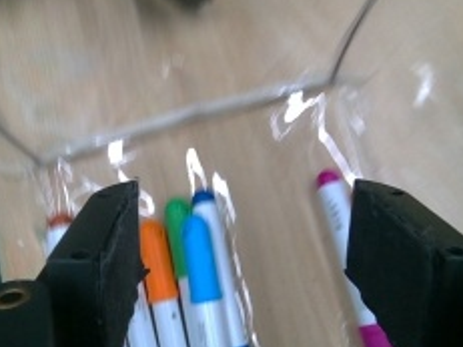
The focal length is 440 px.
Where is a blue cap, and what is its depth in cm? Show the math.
Pixel: (203, 281)
Opposite edges: (195, 216), (206, 300)
Size in pixels = √((206 - 195)² + (300 - 216)²) = 85 px
True size ≈ 4.5 cm
Distance from the camera = focal length × true size / size in pixels = 440 × 4.5 / 85 = 23.3 cm
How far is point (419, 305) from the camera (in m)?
0.073
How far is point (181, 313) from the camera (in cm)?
24.1
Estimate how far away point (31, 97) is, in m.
0.291
